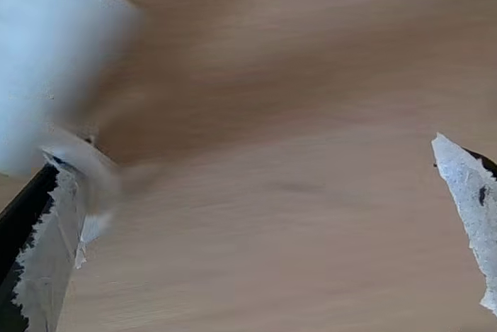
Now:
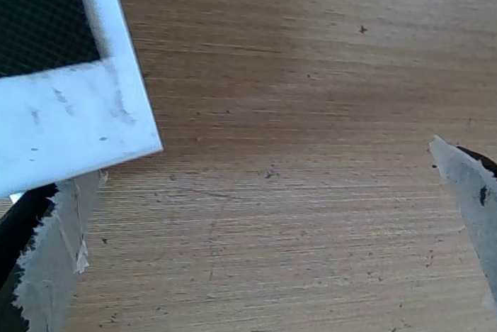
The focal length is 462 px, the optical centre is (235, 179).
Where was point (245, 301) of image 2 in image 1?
[248, 148]
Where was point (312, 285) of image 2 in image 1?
[330, 118]
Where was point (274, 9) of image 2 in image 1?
out of view
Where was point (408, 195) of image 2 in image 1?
out of view
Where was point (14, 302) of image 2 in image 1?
on the gripper
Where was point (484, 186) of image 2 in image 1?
on the gripper
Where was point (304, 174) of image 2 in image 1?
out of view
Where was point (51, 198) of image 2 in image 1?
on the gripper
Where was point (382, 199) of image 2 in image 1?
out of view
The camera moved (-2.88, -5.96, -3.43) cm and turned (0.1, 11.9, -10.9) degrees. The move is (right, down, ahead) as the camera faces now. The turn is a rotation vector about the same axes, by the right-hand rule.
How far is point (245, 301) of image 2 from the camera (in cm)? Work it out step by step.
Match in image 1: (248, 148)
Lens distortion: small
With the camera's turn undone = (248, 148) rotated by (-0.1, -11.9, 10.9) degrees = (157, 142)
Shift in y = 142 − 301 = -159 px
Pixels from centre = 142 − 179 = -37 px
Depth = (focal length × move down − pixels from centre × move ahead) ÷ shift = (462 × (-5.96) − (-37) × (-3.43)) ÷ (-159) = (-2753.52 − 126.91) ÷ (-159) = -2880.43 ÷ (-159) = 18.1 cm
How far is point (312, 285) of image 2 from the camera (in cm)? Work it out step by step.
Match in image 1: (330, 118)
Lens distortion: small
With the camera's turn undone = (330, 118) rotated by (-0.1, -11.9, 10.9) degrees = (243, 130)
Shift in y = 130 − 285 = -155 px
Pixels from centre = 130 − 179 = -49 px
Depth = (focal length × move down − pixels from centre × move ahead) ÷ shift = (462 × (-5.96) − (-49) × (-3.43)) ÷ (-155) = (-2753.52 − 168.07) ÷ (-155) = -2921.59 ÷ (-155) = 18.8 cm
